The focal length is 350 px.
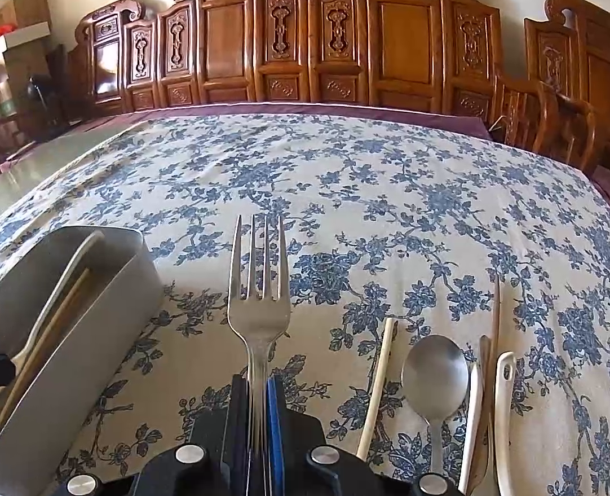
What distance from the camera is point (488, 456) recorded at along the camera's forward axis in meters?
0.149

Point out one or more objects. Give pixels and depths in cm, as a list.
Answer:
- blue-flowered white tablecloth (398, 202): 36.7 cm
- fork (259, 319): 14.5 cm

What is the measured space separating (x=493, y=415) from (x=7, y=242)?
57.5 cm

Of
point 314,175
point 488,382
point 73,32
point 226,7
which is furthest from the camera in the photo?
point 73,32

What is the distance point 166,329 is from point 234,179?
24.4 cm

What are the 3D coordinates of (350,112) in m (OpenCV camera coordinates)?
(0.159, -0.450, 1.087)

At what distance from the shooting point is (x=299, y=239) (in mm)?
312

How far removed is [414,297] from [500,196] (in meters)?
0.243

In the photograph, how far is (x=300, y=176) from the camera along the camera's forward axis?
421 mm

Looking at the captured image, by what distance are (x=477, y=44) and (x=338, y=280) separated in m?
1.203

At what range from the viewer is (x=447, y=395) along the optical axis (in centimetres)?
18.0

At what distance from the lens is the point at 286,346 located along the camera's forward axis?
218 millimetres

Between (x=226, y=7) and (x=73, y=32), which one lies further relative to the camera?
(x=73, y=32)

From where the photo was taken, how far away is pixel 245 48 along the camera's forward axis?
4.064ft

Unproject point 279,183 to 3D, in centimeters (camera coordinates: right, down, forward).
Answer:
(-2.8, -7.6, 40.6)

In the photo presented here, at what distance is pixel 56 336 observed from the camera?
221 millimetres

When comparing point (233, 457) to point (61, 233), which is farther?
point (61, 233)

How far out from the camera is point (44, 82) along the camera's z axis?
134.4 centimetres
